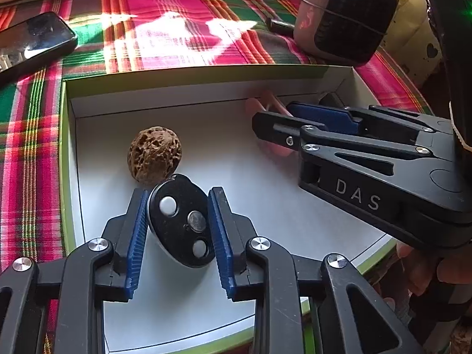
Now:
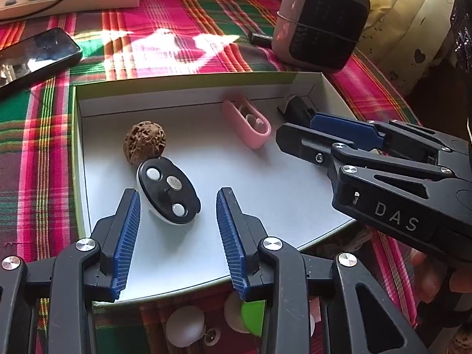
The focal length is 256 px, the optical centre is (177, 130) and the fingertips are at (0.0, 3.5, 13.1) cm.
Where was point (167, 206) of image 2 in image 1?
[185, 247]
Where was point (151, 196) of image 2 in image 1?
[164, 235]
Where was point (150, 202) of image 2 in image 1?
[162, 243]
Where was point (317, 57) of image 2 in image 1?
[343, 48]
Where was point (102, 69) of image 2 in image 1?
[101, 58]
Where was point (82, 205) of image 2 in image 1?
[75, 231]
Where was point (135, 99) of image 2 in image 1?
[141, 96]
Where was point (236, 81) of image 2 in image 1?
[258, 75]
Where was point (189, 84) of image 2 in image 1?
[205, 78]
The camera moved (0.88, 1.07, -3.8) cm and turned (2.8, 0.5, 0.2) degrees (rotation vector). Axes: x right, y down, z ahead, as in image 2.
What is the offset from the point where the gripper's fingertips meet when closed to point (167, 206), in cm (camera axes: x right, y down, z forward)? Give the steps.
Same point in image 1: (185, 247)
Lens distortion: small
Without the rotation = (185, 247) rotated by (-2.8, -0.5, -0.2) degrees = (183, 262)
Parallax in y = 262 - 206 = 56 px
Pixels from centre = 262 - 130 = 132 px
Depth = (focal length * move down - pixels from centre * move ahead) / parallax = (256 * 1.07 - 132 * (-3.8)) / 56 = (273.92 - (-501.6)) / 56 = 775.52 / 56 = 13.8 cm
Right of the camera ~ -0.5 cm
Down from the camera ~ 4.3 cm
Offset = (right, down, depth) - fingertips = (-0.5, 4.3, 13.8) - (0.0, 3.5, 13.1) = (-0.5, 0.8, 0.7) cm
Is that point where the fingertips would close? maybe
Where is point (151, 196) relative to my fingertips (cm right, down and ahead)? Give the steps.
Same point in image 1: (164, 235)
Lens distortion: small
Without the rotation = (164, 235) rotated by (-2.8, -0.5, -0.2) degrees = (162, 250)
Parallax in y = 250 - 196 = 54 px
Pixels from centre = 250 - 130 = 120 px
Depth = (focal length * move down - pixels from centre * move ahead) / parallax = (256 * 1.07 - 120 * (-3.8)) / 54 = (273.92 - (-456)) / 54 = 729.92 / 54 = 13.5 cm
Right of the camera = (x - centre x) * depth / focal length = (151 - 177) * 13.5 / 256 = -1.4 cm
Down from the camera = (y - centre y) * depth / focal length = (196 - 130) * 13.5 / 256 = 3.5 cm
Offset = (right, down, depth) - fingertips = (-1.4, 3.5, 13.5) - (0.0, 3.5, 13.1) = (-1.4, 0.0, 0.4) cm
Is that point where the fingertips would close? yes
